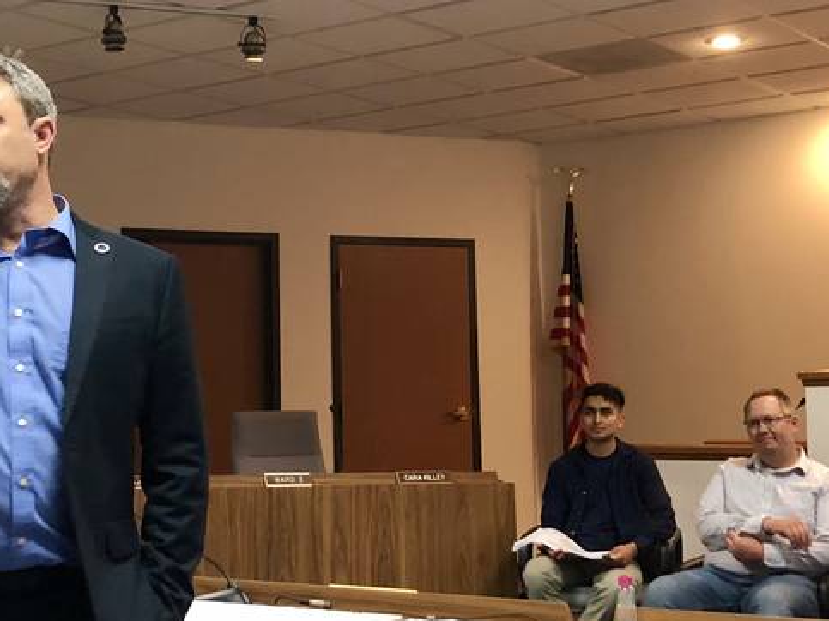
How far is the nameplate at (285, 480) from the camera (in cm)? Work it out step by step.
Edges: (263, 480), (312, 479)
Real span ≈ 17.5 cm
Span in pixels = √((312 - 263)² + (480 - 479)²) = 49 px
Focal length ≈ 1430 px
Distance = focal length × real span / span in pixels = 1430 × 17.5 / 49 = 510.7 cm
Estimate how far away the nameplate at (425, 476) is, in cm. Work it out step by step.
Edges: (395, 477), (448, 476)
Real span ≈ 19.4 cm
Span in pixels = √((448 - 395)² + (477 - 476)²) = 53 px
Distance = focal length × real span / span in pixels = 1430 × 19.4 / 53 = 523.4 cm
